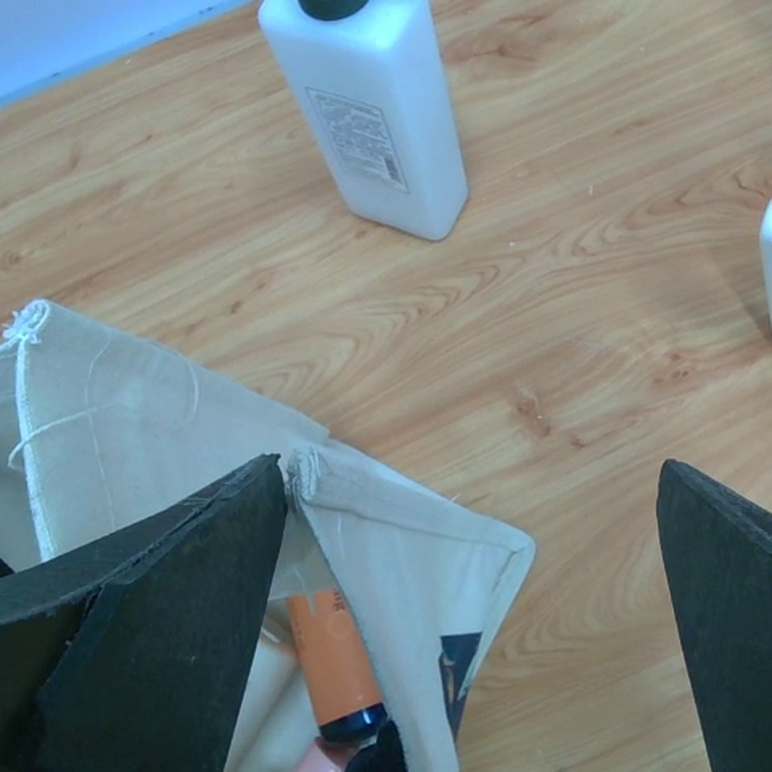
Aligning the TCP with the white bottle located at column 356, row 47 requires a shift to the left.
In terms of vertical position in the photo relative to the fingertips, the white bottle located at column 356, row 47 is further up.
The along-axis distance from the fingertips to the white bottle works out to 23.9 centimeters.
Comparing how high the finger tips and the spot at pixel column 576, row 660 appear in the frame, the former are higher.
